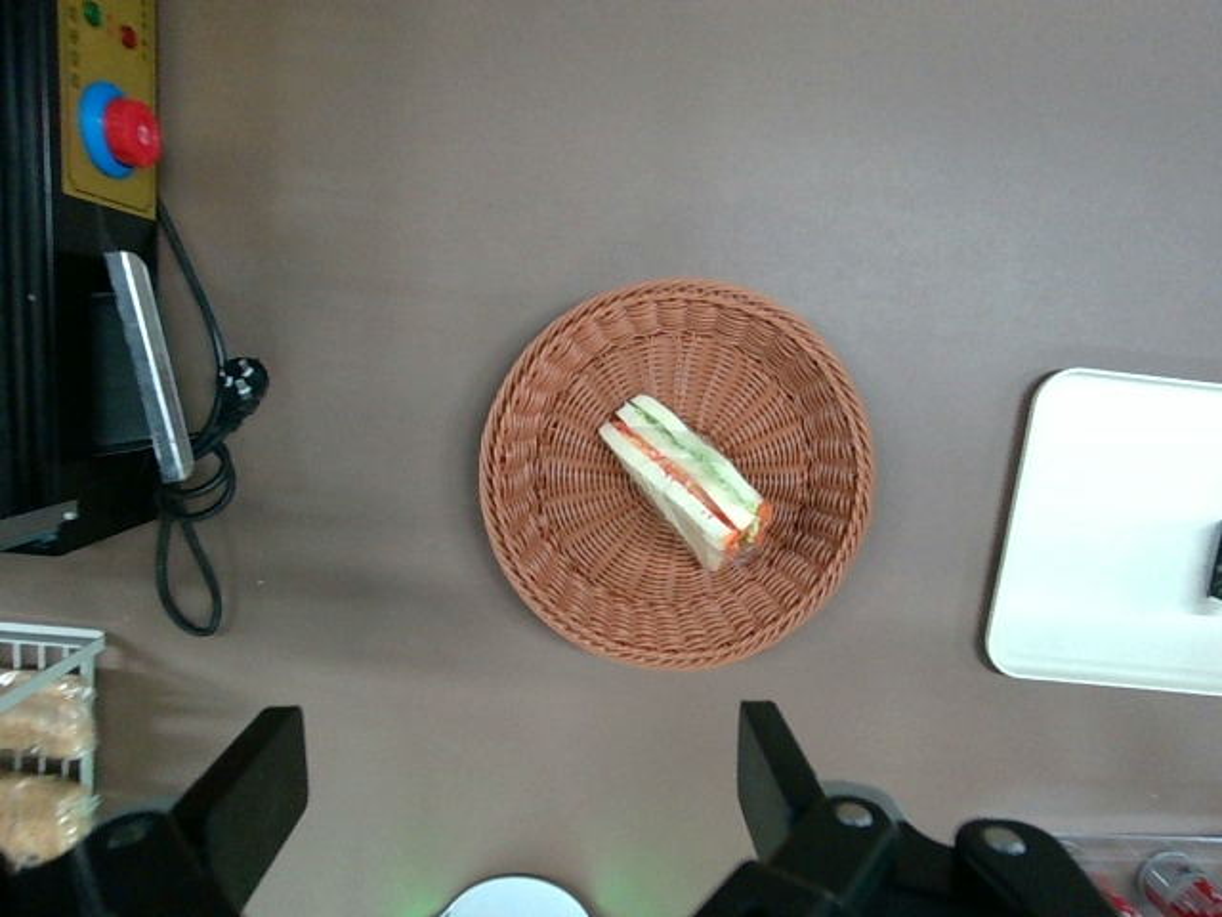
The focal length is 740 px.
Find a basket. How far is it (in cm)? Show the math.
Pixel: (554, 554)
Edges: (480, 473), (873, 473)
Size in pixels = 873 - 480 = 393 px
Physical size ≈ 29.4 cm
Depth = focal length · physical size / size in pixels = 740 · 29.4 / 393 = 55.4 cm
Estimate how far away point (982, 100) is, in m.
0.57
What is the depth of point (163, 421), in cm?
48.9
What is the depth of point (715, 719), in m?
0.64
